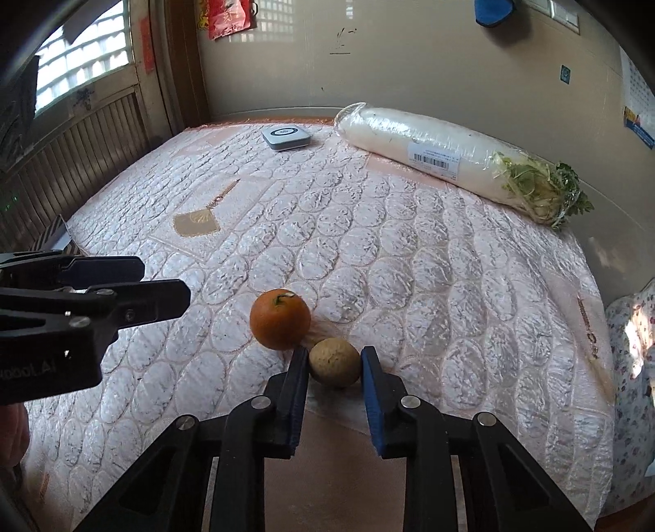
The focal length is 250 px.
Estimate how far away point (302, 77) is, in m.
0.489
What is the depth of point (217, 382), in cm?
12.6
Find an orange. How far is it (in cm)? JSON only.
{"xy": [281, 318], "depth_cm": 12.1}
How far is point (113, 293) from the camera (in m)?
0.066
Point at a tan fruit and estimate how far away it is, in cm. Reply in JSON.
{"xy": [335, 362], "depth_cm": 10.7}
